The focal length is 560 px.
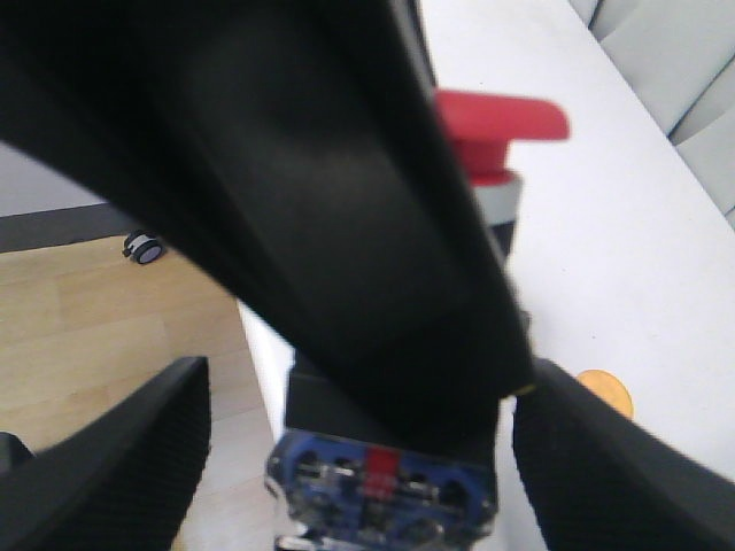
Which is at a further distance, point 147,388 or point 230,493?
point 230,493

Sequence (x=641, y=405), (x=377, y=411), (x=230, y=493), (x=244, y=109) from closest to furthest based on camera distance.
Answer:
1. (x=244, y=109)
2. (x=377, y=411)
3. (x=641, y=405)
4. (x=230, y=493)

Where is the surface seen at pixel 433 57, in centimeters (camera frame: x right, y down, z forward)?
(7.1, -21.0, 58.3)

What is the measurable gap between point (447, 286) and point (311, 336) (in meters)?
0.017

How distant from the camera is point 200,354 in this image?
3.351 feet

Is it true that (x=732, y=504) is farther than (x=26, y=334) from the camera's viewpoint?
No

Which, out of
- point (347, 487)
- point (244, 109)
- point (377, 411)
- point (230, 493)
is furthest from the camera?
point (230, 493)

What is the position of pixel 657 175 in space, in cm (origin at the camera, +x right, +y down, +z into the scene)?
(29.6, -8.8, 57.6)

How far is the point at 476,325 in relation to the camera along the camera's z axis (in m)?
0.070

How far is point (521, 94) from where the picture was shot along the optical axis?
23.15 inches

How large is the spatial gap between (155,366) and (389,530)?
973 millimetres

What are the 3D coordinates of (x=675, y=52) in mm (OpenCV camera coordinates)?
(323, -217, 590)

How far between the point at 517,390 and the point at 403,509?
0.034 metres

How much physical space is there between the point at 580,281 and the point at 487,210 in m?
0.438

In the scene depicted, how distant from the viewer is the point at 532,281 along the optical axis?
0.468 metres

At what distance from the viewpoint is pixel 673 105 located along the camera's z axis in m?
0.608

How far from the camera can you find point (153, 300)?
1.051 meters

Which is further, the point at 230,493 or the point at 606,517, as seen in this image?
the point at 230,493

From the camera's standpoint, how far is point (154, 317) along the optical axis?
40.76 inches

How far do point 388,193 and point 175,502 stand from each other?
0.232 ft

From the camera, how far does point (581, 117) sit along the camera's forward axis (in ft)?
1.941

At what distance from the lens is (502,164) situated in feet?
0.277
